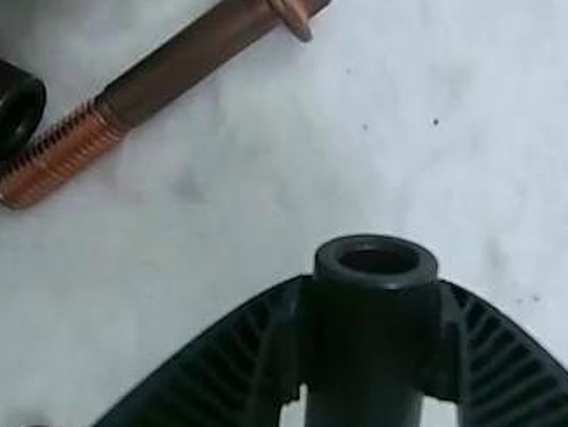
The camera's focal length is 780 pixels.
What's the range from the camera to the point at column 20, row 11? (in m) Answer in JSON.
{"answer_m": 0.16}

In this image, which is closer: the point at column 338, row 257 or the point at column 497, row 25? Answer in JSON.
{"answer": "point at column 338, row 257"}

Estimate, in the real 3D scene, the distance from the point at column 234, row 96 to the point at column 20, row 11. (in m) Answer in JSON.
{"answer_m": 0.05}

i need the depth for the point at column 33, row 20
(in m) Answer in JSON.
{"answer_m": 0.16}

